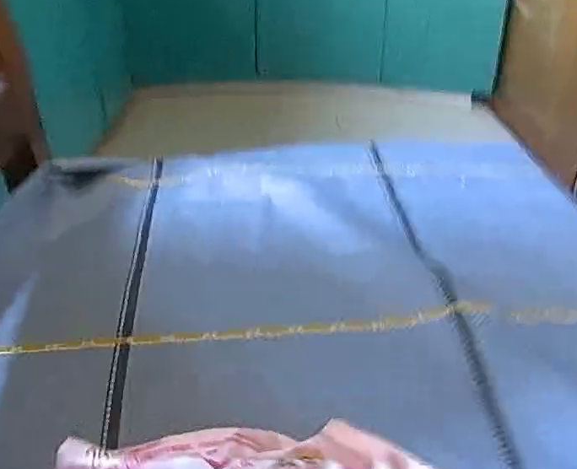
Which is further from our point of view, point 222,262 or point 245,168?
point 245,168

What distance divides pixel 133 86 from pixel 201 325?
1648 millimetres

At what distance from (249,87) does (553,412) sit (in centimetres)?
168.6

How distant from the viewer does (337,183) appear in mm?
358

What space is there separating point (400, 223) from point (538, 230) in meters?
0.095

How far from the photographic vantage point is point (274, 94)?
1.752m

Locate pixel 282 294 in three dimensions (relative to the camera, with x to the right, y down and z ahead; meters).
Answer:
(-0.003, 0.031, 0.266)

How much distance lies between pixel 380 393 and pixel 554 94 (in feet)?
4.897

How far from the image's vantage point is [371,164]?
38.3 cm

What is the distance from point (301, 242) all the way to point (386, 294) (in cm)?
6.3

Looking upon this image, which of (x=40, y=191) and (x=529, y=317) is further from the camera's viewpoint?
(x=40, y=191)

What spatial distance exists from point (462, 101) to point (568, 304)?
1.726 m

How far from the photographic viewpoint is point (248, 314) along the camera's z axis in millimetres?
254

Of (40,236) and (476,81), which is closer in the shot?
(40,236)

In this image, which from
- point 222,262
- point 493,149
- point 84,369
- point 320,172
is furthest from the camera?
point 493,149

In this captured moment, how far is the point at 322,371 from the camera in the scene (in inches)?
8.79

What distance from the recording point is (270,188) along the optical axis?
1.152 feet

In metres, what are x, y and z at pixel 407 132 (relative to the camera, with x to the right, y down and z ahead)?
(0.358, -0.324, 1.551)

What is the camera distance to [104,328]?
24.7cm

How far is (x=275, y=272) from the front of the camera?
0.920ft

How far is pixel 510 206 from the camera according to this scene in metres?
0.340

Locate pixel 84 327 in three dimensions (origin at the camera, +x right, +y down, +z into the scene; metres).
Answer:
(-0.104, 0.044, 0.248)

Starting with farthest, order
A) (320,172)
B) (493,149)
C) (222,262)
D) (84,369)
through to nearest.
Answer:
(493,149) > (320,172) > (222,262) > (84,369)
